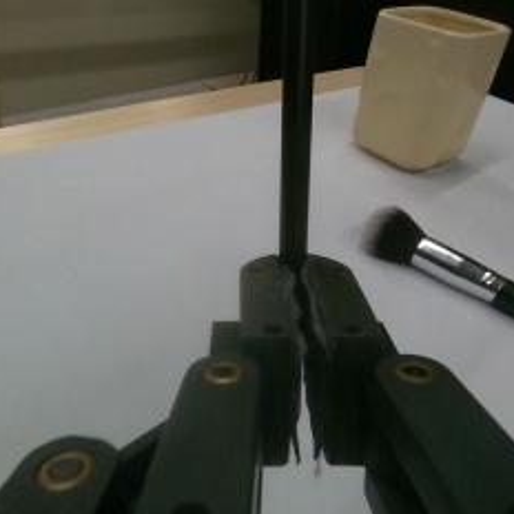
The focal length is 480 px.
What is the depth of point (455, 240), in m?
0.326
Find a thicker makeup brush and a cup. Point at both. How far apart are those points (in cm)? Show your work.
Thicker makeup brush: at (397, 242), depth ≈ 29.1 cm
Cup: at (437, 47), depth ≈ 33.5 cm
Offset across the image ≈ 14.6 cm
Depth offset = 33.5 − 29.1 = 4.4 cm
Distance = √(offset across the image² + depth offset²) = √(14.6² + 4.4²) = 15.2 cm
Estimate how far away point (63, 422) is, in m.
0.197
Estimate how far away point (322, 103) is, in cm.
50.5
